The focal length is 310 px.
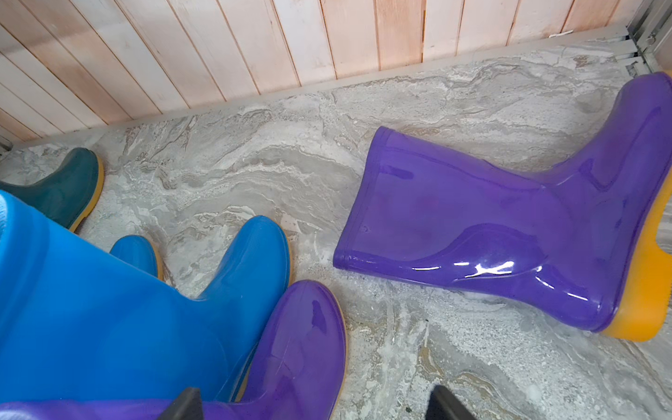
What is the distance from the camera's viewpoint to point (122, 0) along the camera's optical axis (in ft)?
1.433

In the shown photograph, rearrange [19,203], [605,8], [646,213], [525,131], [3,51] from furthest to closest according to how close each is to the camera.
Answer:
[3,51] → [605,8] → [525,131] → [646,213] → [19,203]

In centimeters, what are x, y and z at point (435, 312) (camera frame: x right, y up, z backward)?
(10.4, -10.2, -33.4)

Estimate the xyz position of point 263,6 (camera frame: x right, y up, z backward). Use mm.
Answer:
(-103, 263, -444)

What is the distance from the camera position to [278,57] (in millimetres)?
505

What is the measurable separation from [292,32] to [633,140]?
418 mm

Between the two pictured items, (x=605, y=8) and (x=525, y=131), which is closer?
(x=525, y=131)

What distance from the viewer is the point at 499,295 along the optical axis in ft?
0.997

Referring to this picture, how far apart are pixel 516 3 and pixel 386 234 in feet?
1.130

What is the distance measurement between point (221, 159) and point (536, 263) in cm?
43.0

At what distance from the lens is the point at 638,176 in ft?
0.939

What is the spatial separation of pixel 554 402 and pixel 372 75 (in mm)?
442

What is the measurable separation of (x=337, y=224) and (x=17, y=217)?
1.002 ft

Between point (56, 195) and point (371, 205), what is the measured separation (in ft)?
1.616

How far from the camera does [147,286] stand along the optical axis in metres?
0.204

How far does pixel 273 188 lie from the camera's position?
445mm

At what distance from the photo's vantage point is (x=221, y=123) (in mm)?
521

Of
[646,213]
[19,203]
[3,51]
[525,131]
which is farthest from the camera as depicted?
[3,51]

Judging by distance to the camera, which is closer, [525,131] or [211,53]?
[525,131]

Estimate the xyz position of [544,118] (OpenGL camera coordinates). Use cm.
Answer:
(25.3, 10.3, -40.5)

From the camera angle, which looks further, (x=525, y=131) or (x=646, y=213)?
(x=525, y=131)

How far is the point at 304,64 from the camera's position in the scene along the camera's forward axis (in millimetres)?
514

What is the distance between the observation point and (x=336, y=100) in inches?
19.28
